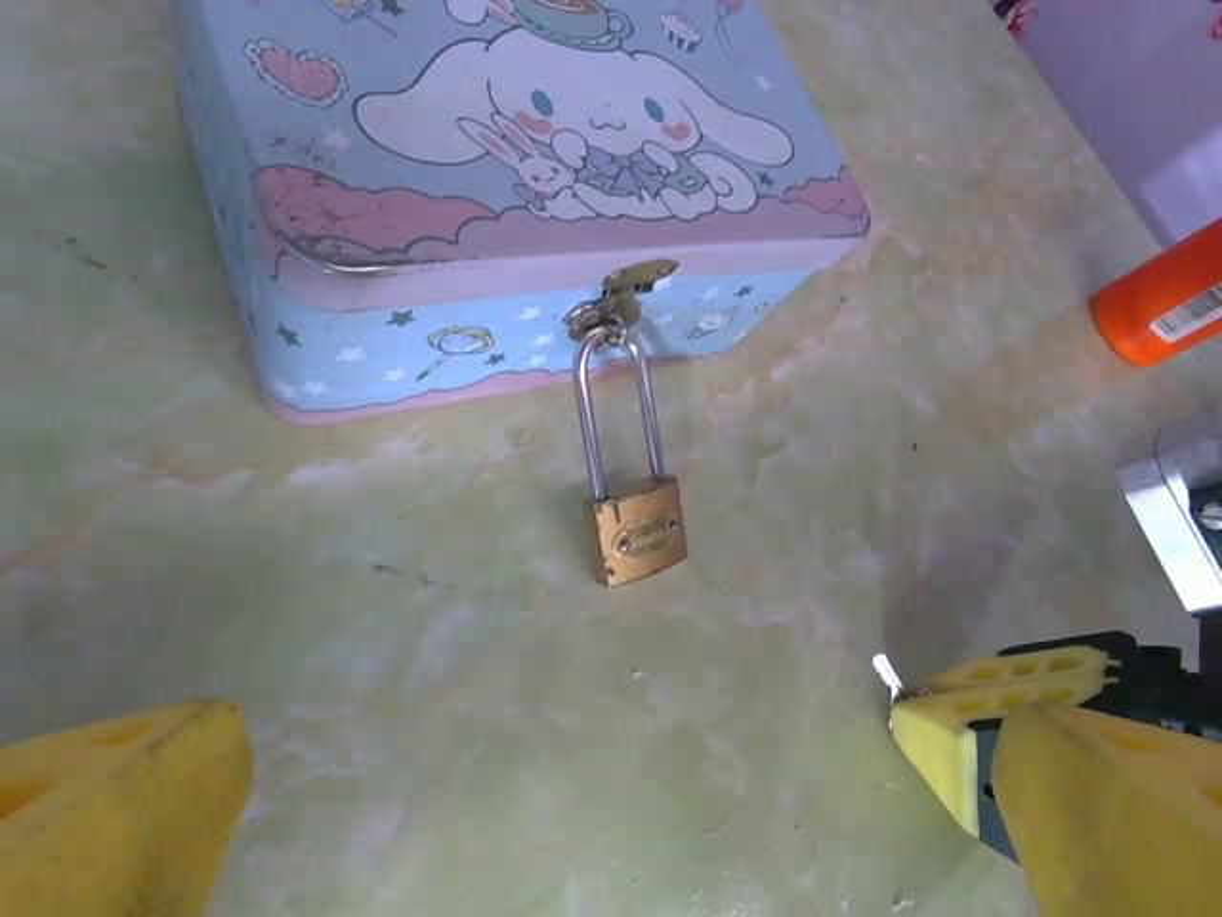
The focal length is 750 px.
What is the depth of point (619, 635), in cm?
22.0
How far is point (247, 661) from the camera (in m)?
0.175
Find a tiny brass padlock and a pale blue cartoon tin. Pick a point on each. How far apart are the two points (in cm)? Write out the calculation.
Tiny brass padlock: at (638, 535), depth ~ 21.6 cm
Pale blue cartoon tin: at (430, 172), depth ~ 16.1 cm
Difference in the image plane ~ 9.6 cm
Depth difference = 21.6 - 16.1 = 5.5 cm
Straight-line distance = sqrt(difference in the image plane**2 + depth difference**2) = sqrt(9.6**2 + 5.5**2) = 11.1 cm
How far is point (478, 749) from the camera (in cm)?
19.0
